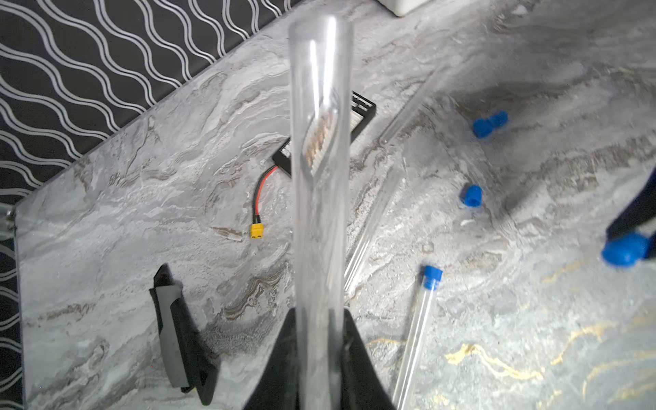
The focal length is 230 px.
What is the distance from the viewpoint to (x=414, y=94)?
1.067 feet

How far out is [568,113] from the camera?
27.5 centimetres

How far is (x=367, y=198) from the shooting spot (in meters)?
0.281

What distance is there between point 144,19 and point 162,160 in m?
0.216

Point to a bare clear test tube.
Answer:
[319,177]

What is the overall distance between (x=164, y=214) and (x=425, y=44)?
45.5cm

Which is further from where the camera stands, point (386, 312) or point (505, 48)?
point (505, 48)

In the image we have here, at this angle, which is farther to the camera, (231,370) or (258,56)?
(258,56)

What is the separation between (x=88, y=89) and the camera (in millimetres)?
382

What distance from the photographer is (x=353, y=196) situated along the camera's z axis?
28.6 centimetres

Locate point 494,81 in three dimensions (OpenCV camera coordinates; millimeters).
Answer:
(230, -141, 309)

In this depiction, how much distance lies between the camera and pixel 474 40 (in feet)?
1.115

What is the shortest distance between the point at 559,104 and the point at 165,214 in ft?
1.746

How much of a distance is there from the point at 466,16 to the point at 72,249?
67.7cm

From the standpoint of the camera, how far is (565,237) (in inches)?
9.05

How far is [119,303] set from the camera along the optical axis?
28.9 centimetres

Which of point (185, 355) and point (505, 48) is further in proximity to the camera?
point (505, 48)

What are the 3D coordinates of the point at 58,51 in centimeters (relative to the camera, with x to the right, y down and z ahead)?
(-39.2, -19.7, 33.8)
